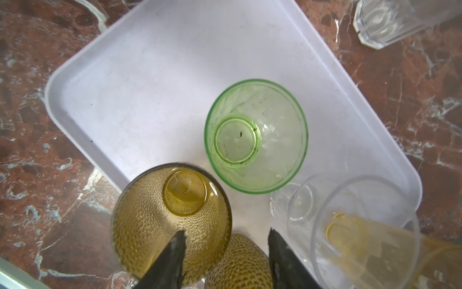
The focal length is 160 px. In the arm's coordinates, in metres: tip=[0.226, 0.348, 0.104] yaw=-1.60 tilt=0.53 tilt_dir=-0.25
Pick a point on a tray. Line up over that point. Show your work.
Tray: pixel (130, 95)
Going straight down, the gripper lands at: (224, 228)
Offset right in the picture ≈ -0.092 m
Offset up in the picture ≈ 0.102 m
Picture right, in the arm's axes = (cos(yaw), sin(yaw)) = (cos(-1.60), sin(-1.60)) = (-0.029, -1.000)
Picture up, in the arm's axes = (-sin(yaw), cos(yaw)) = (1.000, -0.029)
Move = offset right * picture right + offset up * picture up = -0.092 * (-0.029, -1.000) + 0.102 * (1.000, -0.029) = (0.105, 0.089) m
New position = tip + move = (0.226, 0.348) + (0.105, 0.089) = (0.331, 0.437) m
Length of the move = sqrt(0.105^2 + 0.089^2) = 0.138 m
Lined up to begin with (within 0.02 m)? 0.138 >= 0.02, so no
